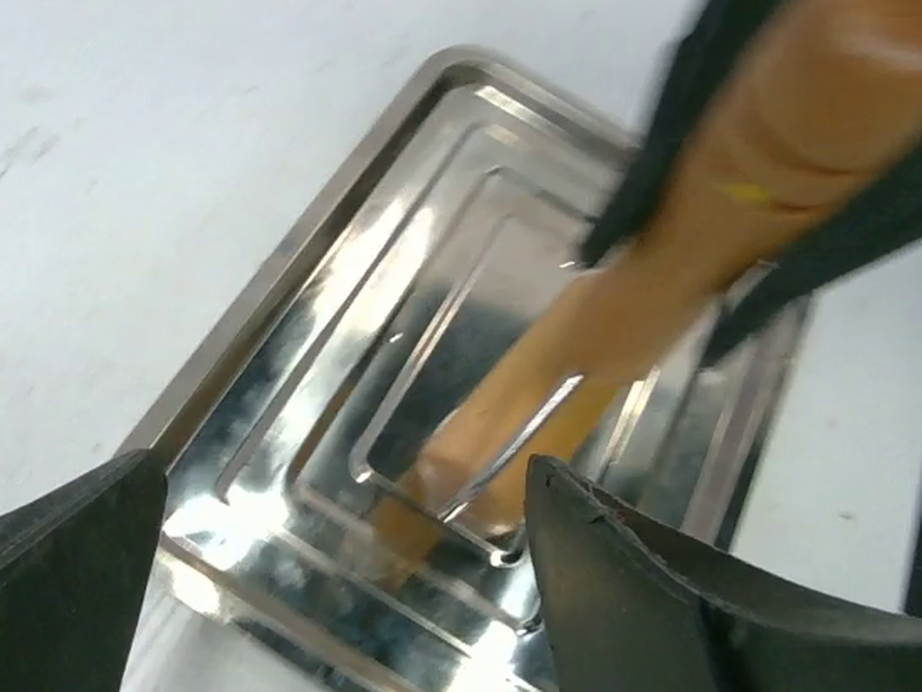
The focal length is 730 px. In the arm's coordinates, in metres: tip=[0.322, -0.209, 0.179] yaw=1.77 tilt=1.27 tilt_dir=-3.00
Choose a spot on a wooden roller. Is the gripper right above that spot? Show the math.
Wooden roller: at (862, 61)
Spot straight below the gripper: (282, 576)
Error right in the image ~ 0.065 m
Error up in the image ~ 0.044 m
Image right, in the arm's axes = (cos(yaw), sin(yaw)) = (cos(1.77), sin(1.77)) = (-0.198, 0.980)
Image up, in the arm's axes = (-sin(yaw), cos(yaw)) = (-0.980, -0.198)
Move = error right * image right + error up * image up = 0.065 * (-0.198, 0.980) + 0.044 * (-0.980, -0.198) = (-0.056, 0.055) m
Goal = tip + move = (0.322, -0.209) + (-0.056, 0.055) = (0.266, -0.154) m
Length of the move = sqrt((-0.056)**2 + 0.055**2) = 0.078 m
Lined up (within 0.02 m)? 0.078 >= 0.02, so no
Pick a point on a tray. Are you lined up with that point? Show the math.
Tray: at (417, 266)
Spot straight below the gripper: (282, 576)
Error right in the image ~ 0.062 m
Error up in the image ~ 0.160 m
Image right, in the arm's axes = (cos(yaw), sin(yaw)) = (cos(1.77), sin(1.77)) = (-0.198, 0.980)
Image up, in the arm's axes = (-sin(yaw), cos(yaw)) = (-0.980, -0.198)
Move = error right * image right + error up * image up = 0.062 * (-0.198, 0.980) + 0.160 * (-0.980, -0.198) = (-0.169, 0.029) m
Goal = tip + move = (0.322, -0.209) + (-0.169, 0.029) = (0.153, -0.180) m
Length of the move = sqrt((-0.169)**2 + 0.029**2) = 0.171 m
Lined up (within 0.02 m)? 0.171 >= 0.02, so no
